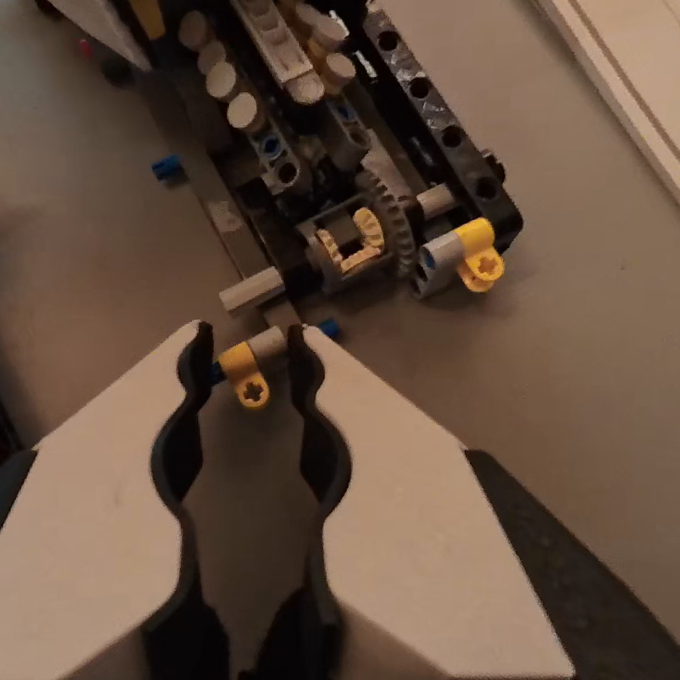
The 3D distance between the point at (170, 58) and the point at (494, 363) comes to 124 millimeters.
The distance of the point at (296, 393) from the point at (677, 389) is about 106 millimeters.
Between the point at (677, 389) and the point at (336, 400), the one that lies farther from the camera is the point at (677, 389).
The point at (268, 82) has a depth from the camera of 151 millimeters.
Between the point at (341, 205) and the point at (268, 82), the distance is 34 millimeters.
The point at (494, 363) lies at roughly 170 millimeters from the camera.
From the lens, the point at (341, 205) is about 160 millimeters away.
